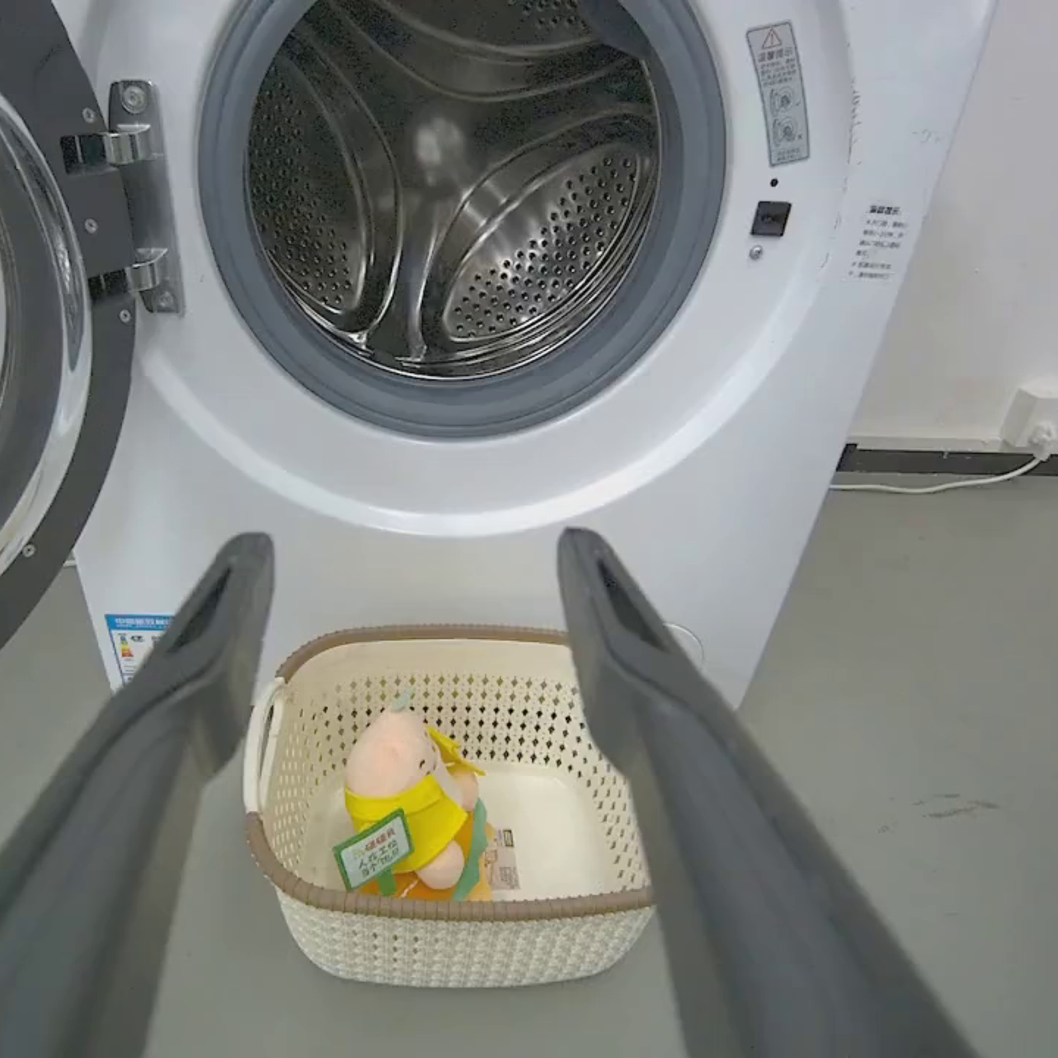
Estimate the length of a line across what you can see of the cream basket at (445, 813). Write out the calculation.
Actual span ≈ 26.2 cm
Edges: (431, 627), (458, 986)
Apparent span = √((458 − 431)² + (986 − 627)²) = 360 px
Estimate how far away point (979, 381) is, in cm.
109.5
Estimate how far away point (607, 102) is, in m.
0.77
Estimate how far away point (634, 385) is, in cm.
53.6
